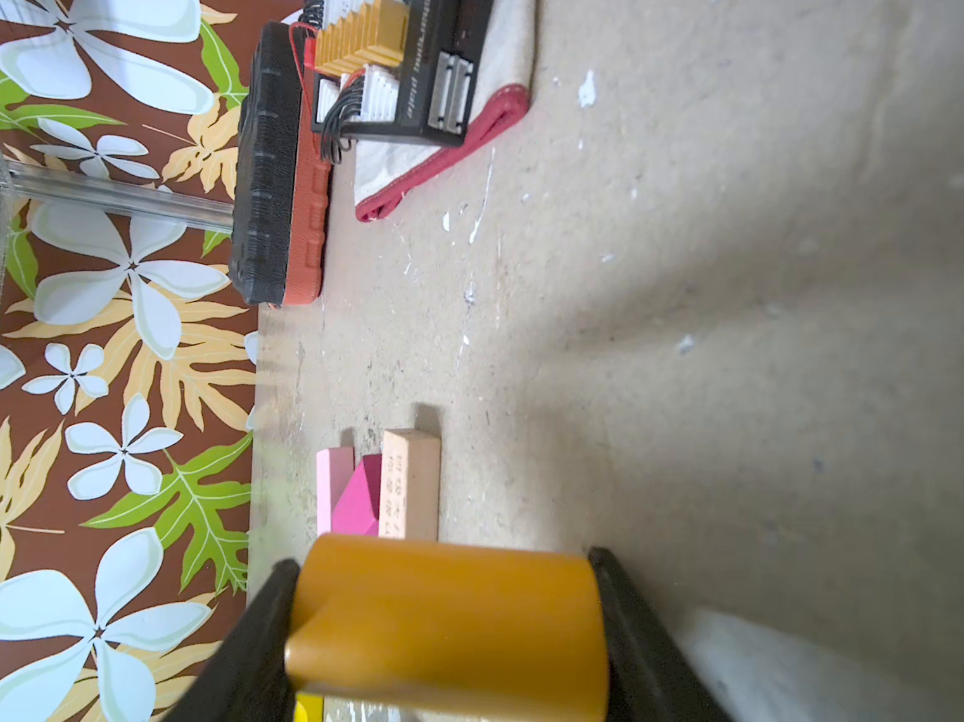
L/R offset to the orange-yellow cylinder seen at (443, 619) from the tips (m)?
0.003 m to the right or so.

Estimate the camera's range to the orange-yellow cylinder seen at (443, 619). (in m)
Close to 0.076 m.

